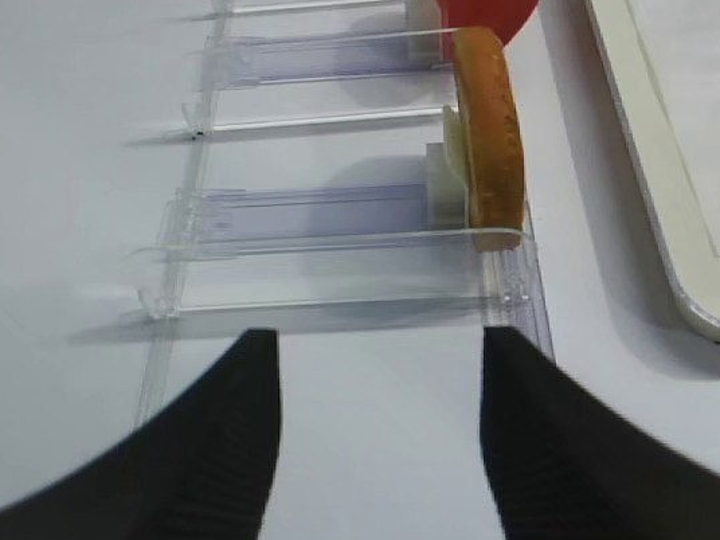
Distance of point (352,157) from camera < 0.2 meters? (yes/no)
No
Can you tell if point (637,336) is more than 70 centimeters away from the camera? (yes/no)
No
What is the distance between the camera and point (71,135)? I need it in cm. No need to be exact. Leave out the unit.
40
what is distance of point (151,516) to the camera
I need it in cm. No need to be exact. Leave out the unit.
6
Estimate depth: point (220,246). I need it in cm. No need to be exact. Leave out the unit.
34
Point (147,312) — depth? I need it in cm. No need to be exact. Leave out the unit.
33
